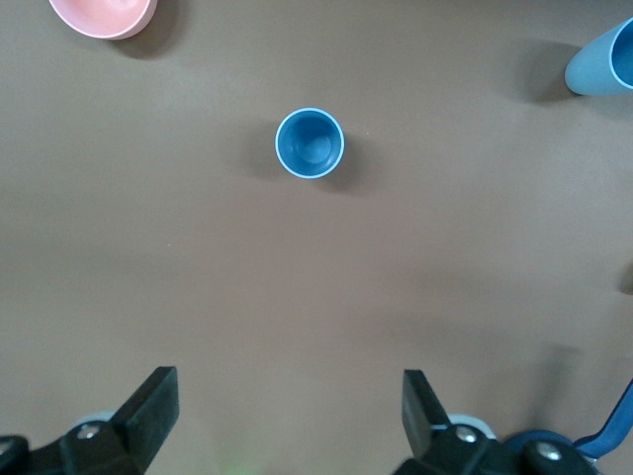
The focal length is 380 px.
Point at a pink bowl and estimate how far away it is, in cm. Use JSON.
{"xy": [104, 15], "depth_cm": 50.2}
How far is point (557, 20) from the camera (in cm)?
49.4
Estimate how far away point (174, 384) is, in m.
0.148
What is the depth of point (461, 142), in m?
0.531
